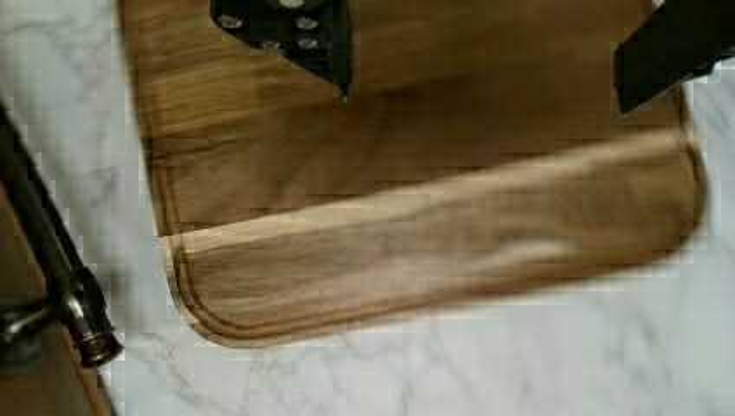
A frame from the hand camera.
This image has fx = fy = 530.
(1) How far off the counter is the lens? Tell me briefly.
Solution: The camera is at 0.398m.
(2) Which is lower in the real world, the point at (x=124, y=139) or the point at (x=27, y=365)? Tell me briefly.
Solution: The point at (x=124, y=139) is lower.
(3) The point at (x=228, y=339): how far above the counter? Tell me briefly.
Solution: Its height is 0.016m.
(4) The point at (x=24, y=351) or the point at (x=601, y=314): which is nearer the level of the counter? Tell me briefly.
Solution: It's the point at (x=601, y=314).
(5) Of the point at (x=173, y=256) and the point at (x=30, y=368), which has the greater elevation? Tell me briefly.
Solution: The point at (x=30, y=368) is higher.
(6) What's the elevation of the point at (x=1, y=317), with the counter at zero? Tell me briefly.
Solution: It's 0.087m up.
